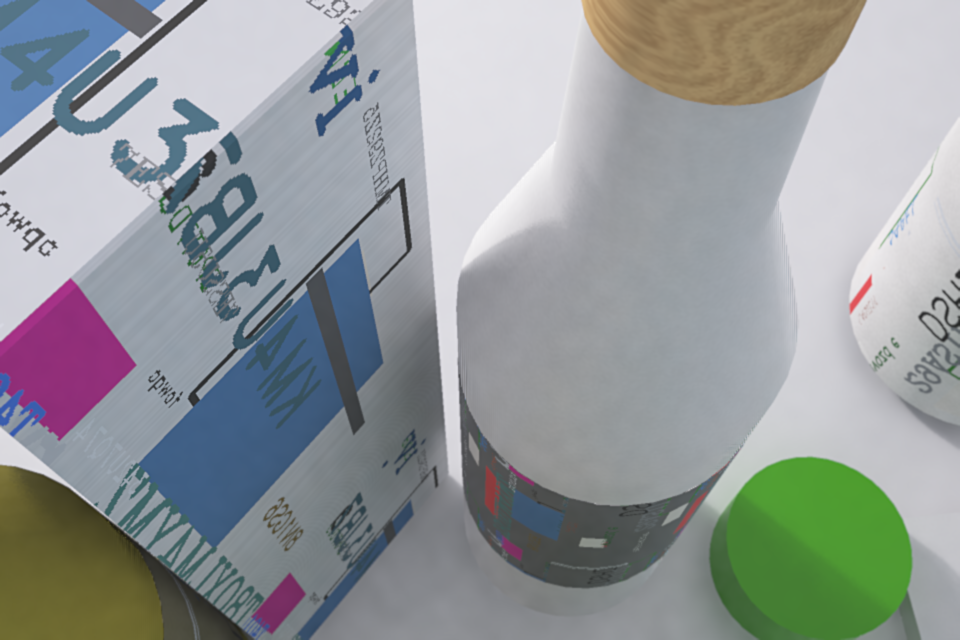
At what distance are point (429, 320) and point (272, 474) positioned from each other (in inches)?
1.78

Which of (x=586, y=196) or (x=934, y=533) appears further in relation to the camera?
(x=934, y=533)

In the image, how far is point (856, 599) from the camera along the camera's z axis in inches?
10.84

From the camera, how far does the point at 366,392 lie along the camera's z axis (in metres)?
0.208

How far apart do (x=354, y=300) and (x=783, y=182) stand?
0.242 feet

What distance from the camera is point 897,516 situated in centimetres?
28.5

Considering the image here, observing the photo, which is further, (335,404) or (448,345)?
(448,345)

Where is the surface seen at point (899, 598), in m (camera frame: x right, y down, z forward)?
(0.110, 0.073, 0.276)

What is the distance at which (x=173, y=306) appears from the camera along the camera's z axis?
129 millimetres

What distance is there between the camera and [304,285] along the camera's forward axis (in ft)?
0.512

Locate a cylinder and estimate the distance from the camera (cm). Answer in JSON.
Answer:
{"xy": [810, 553], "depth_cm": 28.1}

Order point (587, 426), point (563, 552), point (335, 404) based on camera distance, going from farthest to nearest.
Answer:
point (563, 552)
point (335, 404)
point (587, 426)

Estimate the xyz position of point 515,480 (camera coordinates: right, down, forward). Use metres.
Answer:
(0.007, 0.031, 0.200)

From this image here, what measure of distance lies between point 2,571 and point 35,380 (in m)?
0.054

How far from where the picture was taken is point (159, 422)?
0.473 ft

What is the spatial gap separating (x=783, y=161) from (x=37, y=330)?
3.41 inches

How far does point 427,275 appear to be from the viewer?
0.647ft

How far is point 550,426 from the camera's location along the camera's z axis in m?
0.170
